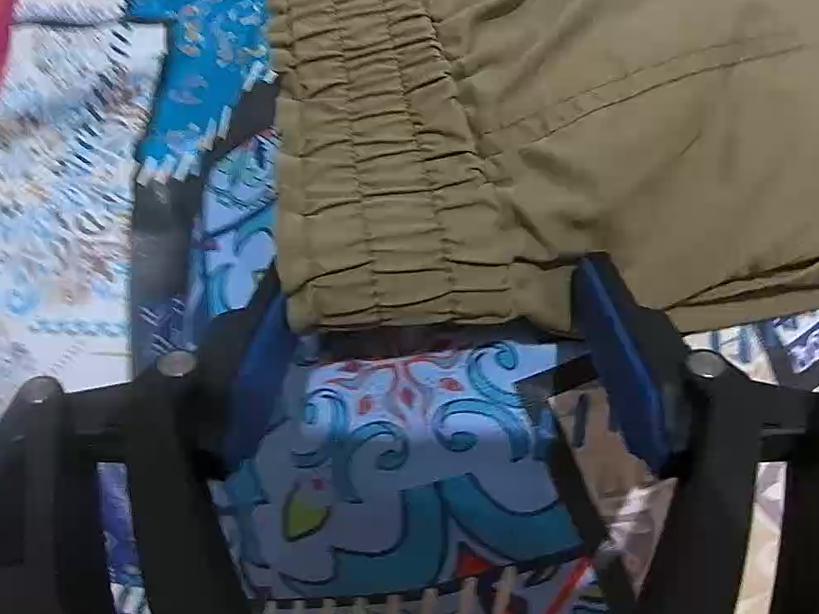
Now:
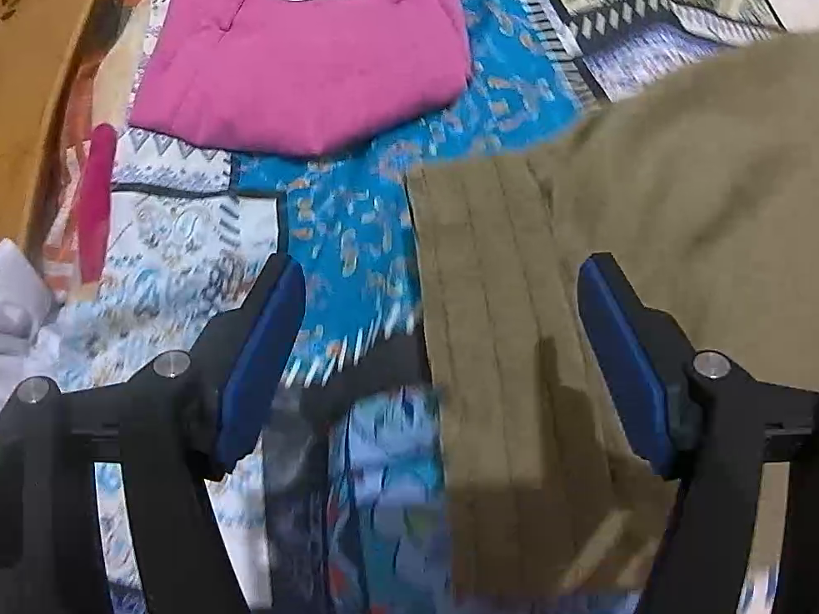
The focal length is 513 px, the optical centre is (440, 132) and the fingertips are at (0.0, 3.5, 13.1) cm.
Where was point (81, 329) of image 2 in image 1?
out of view
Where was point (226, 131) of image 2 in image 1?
out of view
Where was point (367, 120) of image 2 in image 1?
out of view
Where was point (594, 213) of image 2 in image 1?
out of view
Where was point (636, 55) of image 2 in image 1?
out of view
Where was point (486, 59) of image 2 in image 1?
out of view
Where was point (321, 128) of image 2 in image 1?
out of view
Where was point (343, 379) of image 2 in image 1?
[207, 157]
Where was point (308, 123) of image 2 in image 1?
out of view
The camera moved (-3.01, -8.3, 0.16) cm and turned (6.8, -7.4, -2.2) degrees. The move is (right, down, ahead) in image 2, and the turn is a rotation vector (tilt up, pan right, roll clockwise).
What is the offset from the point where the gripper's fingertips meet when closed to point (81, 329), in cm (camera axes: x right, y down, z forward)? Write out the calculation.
In image 1: out of view, so can't triangulate
Depth ≈ 20.0 cm
Right of the camera ≈ -18.4 cm
Down from the camera ≈ 10.1 cm
From the fingertips = (right, down, depth) − fingertips = (-18.4, 10.1, 20.0) − (0.0, 3.5, 13.1) = (-18.4, 6.6, 6.9) cm
Between the fingers? no
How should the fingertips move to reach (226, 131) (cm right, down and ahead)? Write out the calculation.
In image 1: out of view, so can't triangulate
Depth ≈ 32.4 cm
Right of the camera ≈ -14.5 cm
Down from the camera ≈ -0.1 cm
From the fingertips = (right, down, depth) − fingertips = (-14.5, -0.1, 32.4) − (0.0, 3.5, 13.1) = (-14.5, -3.6, 19.3) cm
Between the fingers? no
